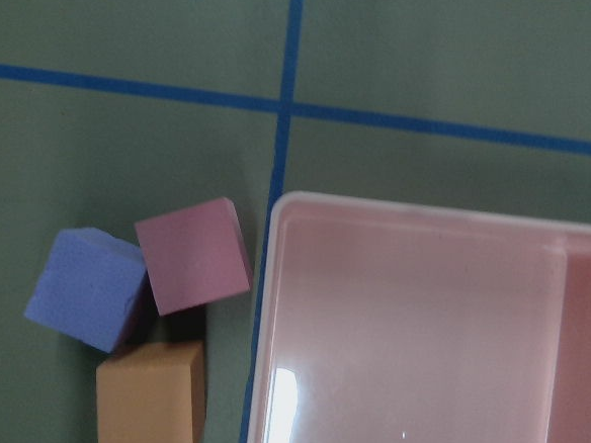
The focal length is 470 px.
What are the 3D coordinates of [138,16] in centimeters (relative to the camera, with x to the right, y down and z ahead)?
(-11.8, -15.4, 35.0)

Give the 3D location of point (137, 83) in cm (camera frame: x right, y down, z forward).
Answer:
(-11.9, -10.4, 35.1)

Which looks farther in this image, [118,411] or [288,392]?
[288,392]

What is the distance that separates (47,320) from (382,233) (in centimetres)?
24.0

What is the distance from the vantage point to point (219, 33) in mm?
354

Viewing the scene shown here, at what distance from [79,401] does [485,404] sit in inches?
12.31

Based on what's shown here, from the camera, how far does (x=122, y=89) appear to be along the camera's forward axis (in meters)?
0.350

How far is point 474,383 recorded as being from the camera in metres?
0.365

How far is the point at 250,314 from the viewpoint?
356 millimetres

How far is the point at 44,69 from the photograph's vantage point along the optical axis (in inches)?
13.64

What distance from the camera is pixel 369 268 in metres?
0.360

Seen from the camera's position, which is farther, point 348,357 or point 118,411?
point 348,357

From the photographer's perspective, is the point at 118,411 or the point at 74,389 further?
the point at 74,389

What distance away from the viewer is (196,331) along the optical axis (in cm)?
35.4

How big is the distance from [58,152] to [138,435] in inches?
8.32

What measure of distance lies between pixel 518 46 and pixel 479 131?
73 millimetres

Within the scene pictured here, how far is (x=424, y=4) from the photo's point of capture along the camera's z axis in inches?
14.25

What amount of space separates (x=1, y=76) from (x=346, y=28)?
0.262 metres

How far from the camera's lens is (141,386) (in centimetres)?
29.6

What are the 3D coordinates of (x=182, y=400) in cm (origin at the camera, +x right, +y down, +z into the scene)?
(-7.3, 11.5, 29.8)

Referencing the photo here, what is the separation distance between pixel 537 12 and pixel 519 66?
4.4 centimetres
